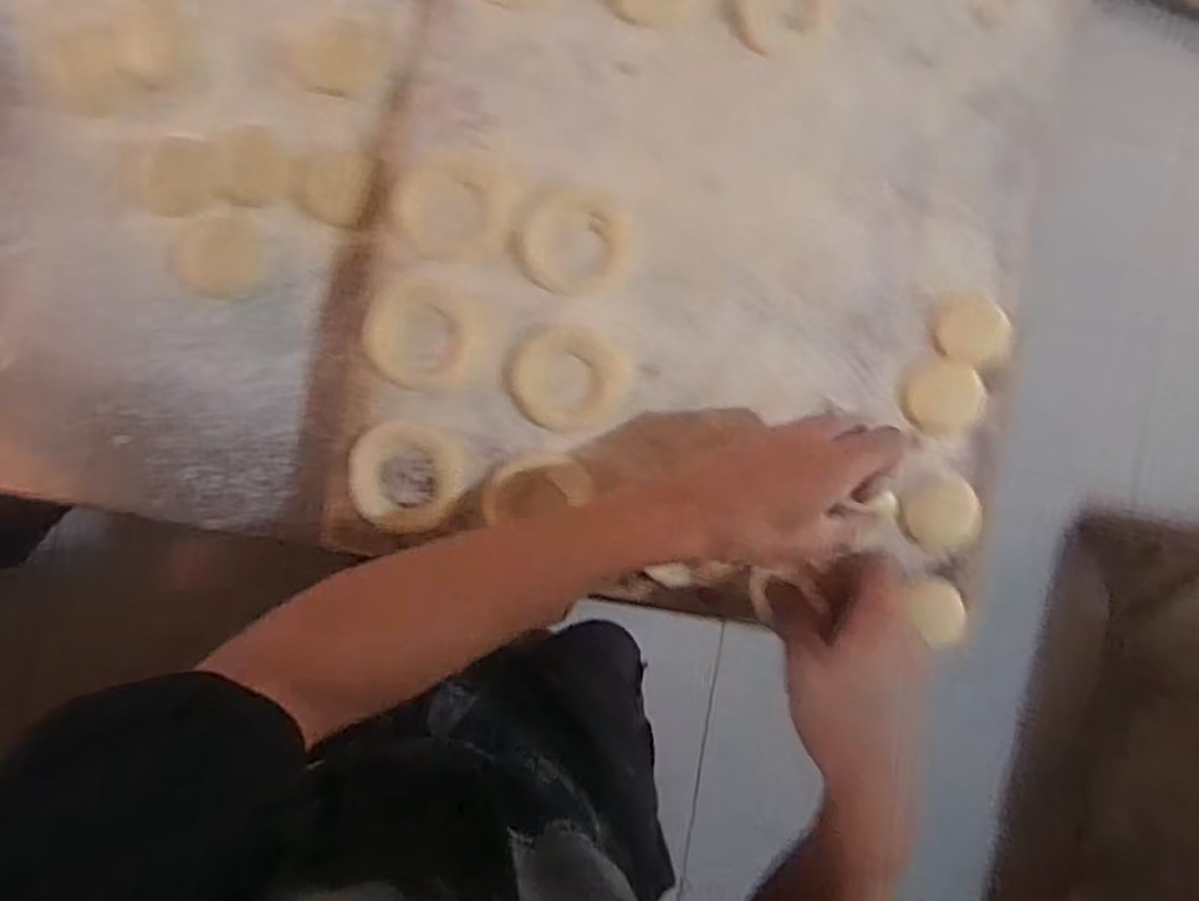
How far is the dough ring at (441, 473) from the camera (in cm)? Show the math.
Edges: (347, 477), (465, 477)
Real span ≈ 7.1 cm
Apparent span = 465 - 347 = 118 px
Focal length ≈ 770 px
Distance = focal length · real span / apparent span = 770 · 7.1 / 118 = 46.3 cm
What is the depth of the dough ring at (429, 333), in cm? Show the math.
Edges: (361, 333), (482, 333)
Real span ≈ 7.3 cm
Apparent span = 482 - 361 = 121 px
Distance = focal length · real span / apparent span = 770 · 7.3 / 121 = 46.5 cm
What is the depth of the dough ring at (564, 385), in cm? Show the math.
Edges: (507, 378), (630, 378)
Real span ≈ 7.7 cm
Apparent span = 630 - 507 = 123 px
Distance = focal length · real span / apparent span = 770 · 7.7 / 123 = 48.2 cm
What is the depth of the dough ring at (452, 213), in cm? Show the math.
Edges: (391, 206), (512, 206)
Real span ≈ 7.4 cm
Apparent span = 512 - 391 = 121 px
Distance = focal length · real span / apparent span = 770 · 7.4 / 121 = 47.1 cm
